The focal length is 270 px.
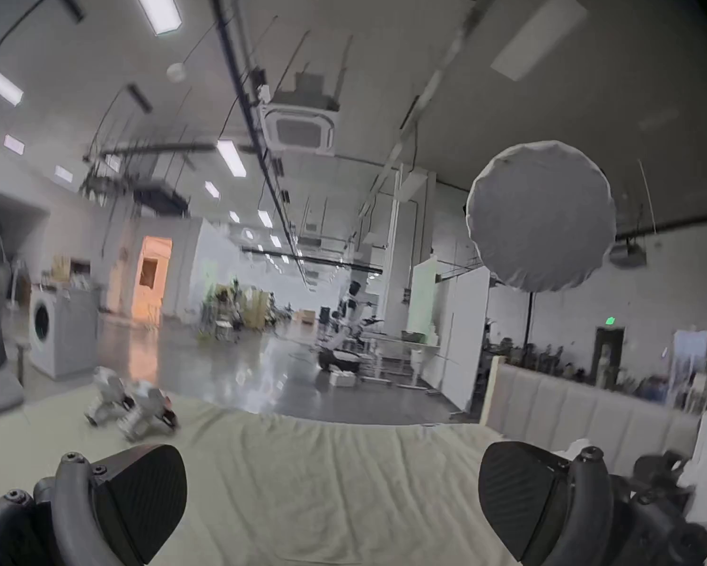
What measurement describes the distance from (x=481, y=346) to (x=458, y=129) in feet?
14.674

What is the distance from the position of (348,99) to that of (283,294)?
551.3 centimetres

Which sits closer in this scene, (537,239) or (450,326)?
(537,239)

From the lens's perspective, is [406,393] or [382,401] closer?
[382,401]

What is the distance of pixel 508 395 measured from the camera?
110.8cm

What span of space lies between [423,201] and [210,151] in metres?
5.186

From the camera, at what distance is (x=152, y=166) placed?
18.676ft

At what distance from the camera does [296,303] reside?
25.671 ft

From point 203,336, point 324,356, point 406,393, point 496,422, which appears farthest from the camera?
point 203,336

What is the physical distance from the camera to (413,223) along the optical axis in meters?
6.704

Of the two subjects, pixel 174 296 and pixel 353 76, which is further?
pixel 174 296

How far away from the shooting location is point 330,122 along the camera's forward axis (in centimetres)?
302.6

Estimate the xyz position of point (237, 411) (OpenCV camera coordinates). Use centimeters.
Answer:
(-50.6, 55.6, 100.7)

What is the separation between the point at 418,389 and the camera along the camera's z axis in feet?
12.756

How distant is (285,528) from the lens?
0.400 metres

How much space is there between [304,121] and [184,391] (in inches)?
136.72

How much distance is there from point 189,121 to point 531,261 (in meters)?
7.306

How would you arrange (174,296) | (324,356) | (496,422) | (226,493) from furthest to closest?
1. (174,296)
2. (324,356)
3. (496,422)
4. (226,493)

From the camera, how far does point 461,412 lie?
2796 mm

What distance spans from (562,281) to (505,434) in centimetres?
86.8

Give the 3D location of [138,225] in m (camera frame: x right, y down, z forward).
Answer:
(-6.169, -1.866, 6.065)

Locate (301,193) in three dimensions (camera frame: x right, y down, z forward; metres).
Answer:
(-1.671, -2.975, 8.488)

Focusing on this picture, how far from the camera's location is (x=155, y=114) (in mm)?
4632
